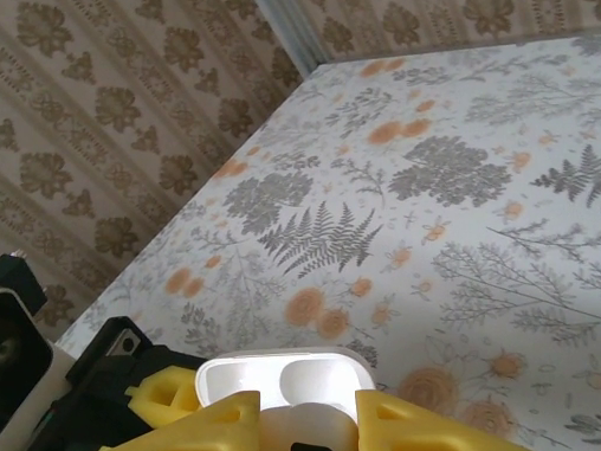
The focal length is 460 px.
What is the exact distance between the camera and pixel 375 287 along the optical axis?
387 millimetres

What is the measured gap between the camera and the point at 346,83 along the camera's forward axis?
69.3 centimetres

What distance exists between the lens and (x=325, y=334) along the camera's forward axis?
1.247ft

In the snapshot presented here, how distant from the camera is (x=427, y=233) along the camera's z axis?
39.6cm

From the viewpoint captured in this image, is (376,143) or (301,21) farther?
(301,21)

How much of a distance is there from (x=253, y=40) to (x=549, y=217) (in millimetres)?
618

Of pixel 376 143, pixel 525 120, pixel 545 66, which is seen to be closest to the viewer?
pixel 525 120

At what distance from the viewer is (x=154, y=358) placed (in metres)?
0.18

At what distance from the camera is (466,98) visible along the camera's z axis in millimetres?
499

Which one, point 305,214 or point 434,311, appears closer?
point 434,311

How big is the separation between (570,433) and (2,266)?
0.28m

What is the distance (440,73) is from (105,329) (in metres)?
0.50

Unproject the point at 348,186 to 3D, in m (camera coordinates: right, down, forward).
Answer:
(0.052, -0.042, 0.508)

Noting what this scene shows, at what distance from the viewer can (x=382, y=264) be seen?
40.0 centimetres

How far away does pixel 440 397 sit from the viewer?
292 millimetres

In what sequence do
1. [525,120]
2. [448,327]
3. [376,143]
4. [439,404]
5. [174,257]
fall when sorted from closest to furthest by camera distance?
[439,404] < [448,327] < [525,120] < [376,143] < [174,257]

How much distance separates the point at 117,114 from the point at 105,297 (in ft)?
0.90

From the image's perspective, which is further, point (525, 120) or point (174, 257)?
point (174, 257)

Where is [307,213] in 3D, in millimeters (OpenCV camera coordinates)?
(7, -13, 517)

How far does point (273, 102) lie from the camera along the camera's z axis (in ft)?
2.78

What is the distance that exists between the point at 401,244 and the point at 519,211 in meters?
0.10

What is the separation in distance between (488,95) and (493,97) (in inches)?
0.43

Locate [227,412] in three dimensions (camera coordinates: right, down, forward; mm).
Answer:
(-13, 33, 81)
